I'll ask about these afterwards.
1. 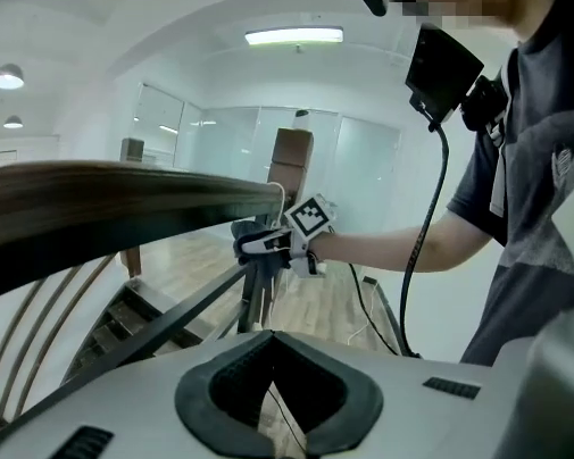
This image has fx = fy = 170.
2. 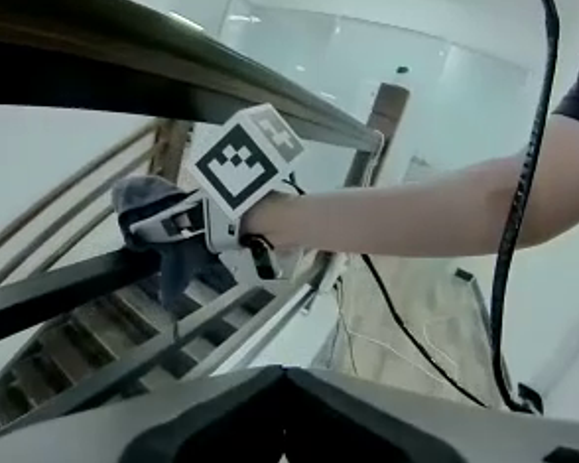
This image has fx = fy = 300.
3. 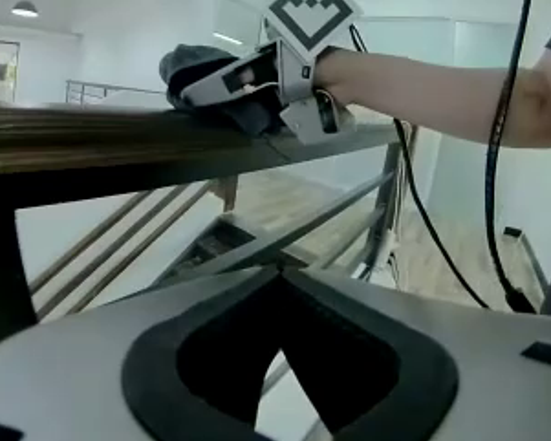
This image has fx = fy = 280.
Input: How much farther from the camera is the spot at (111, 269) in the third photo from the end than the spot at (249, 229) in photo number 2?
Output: 2.6 feet
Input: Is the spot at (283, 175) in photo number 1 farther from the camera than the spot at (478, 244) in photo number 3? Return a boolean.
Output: false
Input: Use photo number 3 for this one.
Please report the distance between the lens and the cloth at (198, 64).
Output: 0.8 feet
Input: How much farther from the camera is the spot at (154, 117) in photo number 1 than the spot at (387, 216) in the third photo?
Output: 2.0 feet
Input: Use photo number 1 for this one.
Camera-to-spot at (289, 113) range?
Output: 8.2 feet
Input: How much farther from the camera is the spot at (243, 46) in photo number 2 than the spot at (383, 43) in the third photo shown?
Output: 2.5 feet
